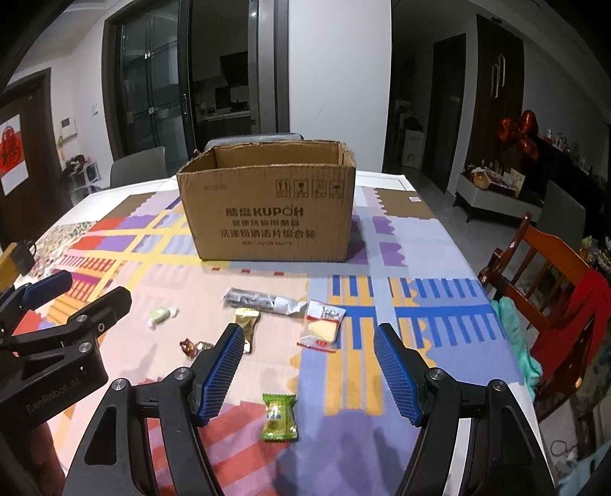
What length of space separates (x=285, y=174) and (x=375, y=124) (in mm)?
1261

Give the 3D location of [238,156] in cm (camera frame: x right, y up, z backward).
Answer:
(-12.6, 18.9, -37.4)

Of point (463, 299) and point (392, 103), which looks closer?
point (463, 299)

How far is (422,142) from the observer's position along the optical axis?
9.350 ft

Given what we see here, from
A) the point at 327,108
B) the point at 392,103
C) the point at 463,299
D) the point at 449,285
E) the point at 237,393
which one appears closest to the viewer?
the point at 237,393

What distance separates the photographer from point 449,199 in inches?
90.98

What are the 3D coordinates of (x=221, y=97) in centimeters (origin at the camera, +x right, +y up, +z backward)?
(-139.6, 264.3, -288.8)

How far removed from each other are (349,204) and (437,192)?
9.047 ft

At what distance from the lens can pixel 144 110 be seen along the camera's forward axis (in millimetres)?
1203

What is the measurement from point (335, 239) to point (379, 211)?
21.4cm

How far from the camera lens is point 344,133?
1.257 metres

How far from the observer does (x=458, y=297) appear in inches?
11.42

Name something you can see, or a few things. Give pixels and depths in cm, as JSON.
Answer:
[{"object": "pale biscuit", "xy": [322, 324], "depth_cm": 25.6}]

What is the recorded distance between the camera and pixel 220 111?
2.968 m

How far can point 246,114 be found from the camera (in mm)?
2774

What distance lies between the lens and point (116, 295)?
0.351ft

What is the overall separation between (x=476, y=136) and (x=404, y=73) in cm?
200.0

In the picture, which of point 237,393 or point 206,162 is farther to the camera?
point 206,162
